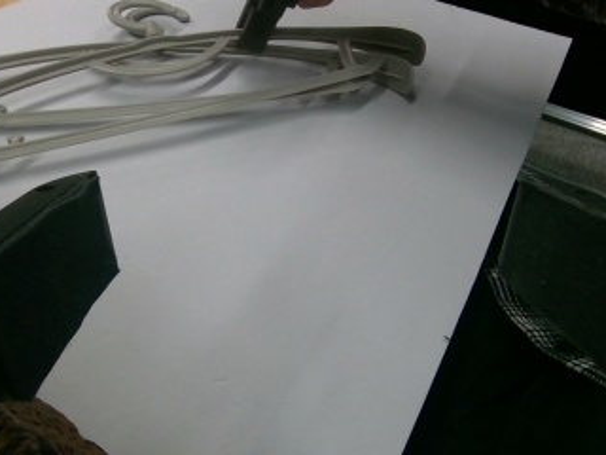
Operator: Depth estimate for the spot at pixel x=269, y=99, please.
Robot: Around 31.7 cm.
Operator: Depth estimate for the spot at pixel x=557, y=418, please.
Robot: Around 23.6 cm.
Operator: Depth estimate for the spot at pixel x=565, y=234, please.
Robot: Around 7.9 cm.
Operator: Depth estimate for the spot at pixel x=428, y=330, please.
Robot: Around 22.2 cm.
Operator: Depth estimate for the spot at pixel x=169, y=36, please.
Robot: Around 35.6 cm.
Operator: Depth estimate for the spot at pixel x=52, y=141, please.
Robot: Around 27.0 cm.
